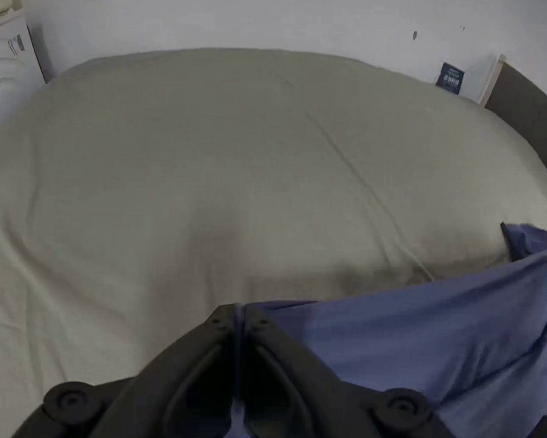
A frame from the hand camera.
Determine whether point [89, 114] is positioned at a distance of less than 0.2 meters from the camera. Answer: No.
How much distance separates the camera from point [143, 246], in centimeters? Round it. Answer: 20 centimeters.
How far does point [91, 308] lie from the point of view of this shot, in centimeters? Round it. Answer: 16 centimeters.
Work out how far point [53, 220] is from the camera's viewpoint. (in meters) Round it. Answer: 0.20 meters.
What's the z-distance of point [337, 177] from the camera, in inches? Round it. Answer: 12 inches.
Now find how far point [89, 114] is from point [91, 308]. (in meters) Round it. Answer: 0.40 meters.
